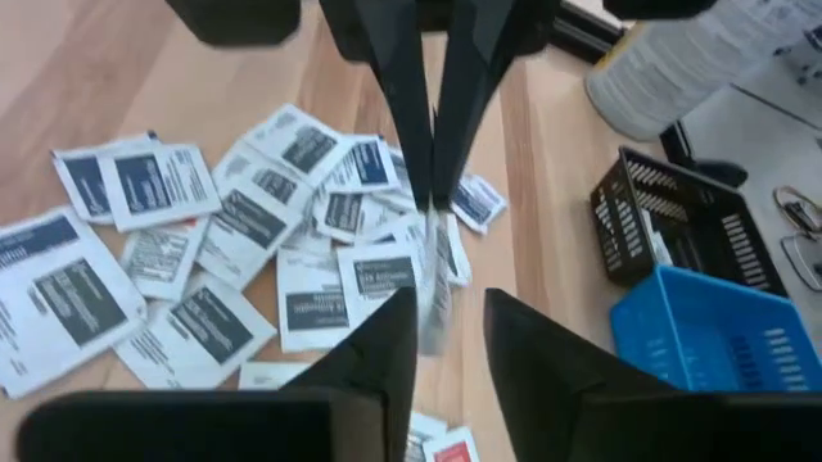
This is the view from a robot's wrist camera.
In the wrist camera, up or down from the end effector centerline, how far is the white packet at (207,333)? 0.062m down
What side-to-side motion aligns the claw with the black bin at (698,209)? 0.266m right
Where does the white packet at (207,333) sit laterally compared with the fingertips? 0.110m left
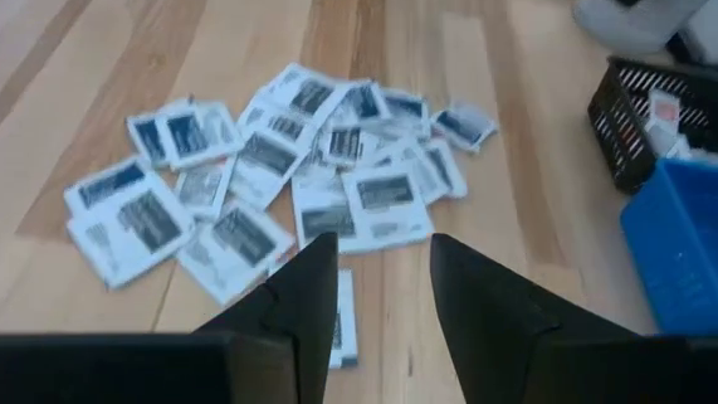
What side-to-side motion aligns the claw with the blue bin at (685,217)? 0.195m right
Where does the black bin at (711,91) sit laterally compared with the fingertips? 0.310m right
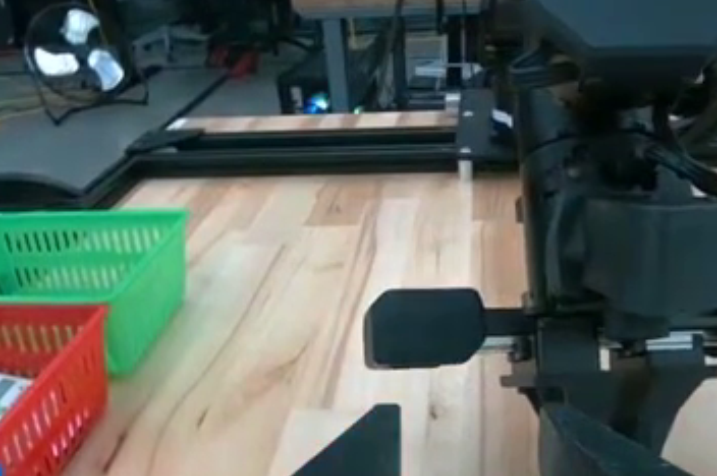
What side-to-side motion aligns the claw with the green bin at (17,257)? 0.278m left
